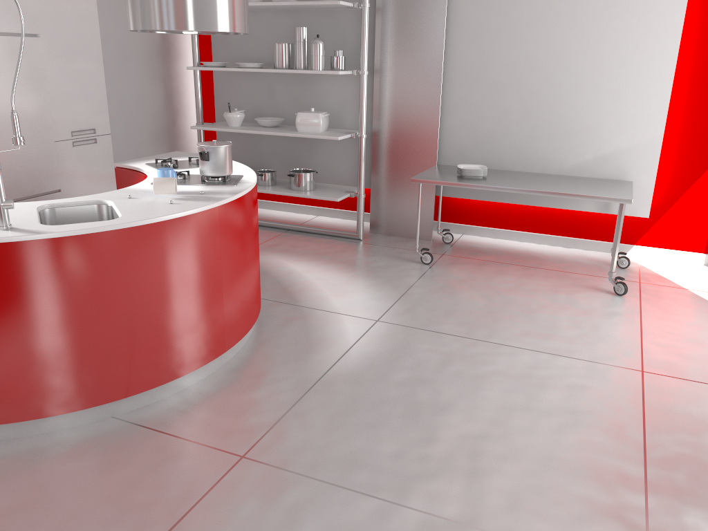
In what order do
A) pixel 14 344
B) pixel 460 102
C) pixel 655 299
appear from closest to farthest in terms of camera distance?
pixel 14 344
pixel 655 299
pixel 460 102

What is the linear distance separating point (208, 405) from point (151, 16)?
1943mm

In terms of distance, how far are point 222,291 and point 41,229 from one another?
90 cm

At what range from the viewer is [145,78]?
5.65 metres

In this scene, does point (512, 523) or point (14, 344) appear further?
point (14, 344)

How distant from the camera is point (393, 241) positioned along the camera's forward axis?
5426mm

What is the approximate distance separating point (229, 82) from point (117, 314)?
385 centimetres

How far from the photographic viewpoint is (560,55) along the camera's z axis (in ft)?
15.4

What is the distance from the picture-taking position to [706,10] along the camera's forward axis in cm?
448

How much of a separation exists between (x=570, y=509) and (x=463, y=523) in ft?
1.33

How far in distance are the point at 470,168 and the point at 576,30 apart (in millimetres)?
1269

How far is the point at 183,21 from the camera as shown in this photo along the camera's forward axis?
10.1 ft

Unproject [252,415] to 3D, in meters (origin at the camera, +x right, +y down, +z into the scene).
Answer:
(-0.46, 0.68, 2.77)

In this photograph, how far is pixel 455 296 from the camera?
4.21 m

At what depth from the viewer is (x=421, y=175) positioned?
4.73 meters

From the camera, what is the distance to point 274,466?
7.97 feet

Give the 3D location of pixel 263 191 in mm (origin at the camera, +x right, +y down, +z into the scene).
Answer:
(-803, -650, 5414)

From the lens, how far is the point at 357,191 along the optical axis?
18.0ft

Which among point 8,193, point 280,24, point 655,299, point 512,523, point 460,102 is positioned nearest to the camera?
point 512,523

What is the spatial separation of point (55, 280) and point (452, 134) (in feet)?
11.9

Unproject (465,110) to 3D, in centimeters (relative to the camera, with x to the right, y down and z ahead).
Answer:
(93, -128, 508)

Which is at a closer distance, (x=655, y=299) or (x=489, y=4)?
(x=655, y=299)
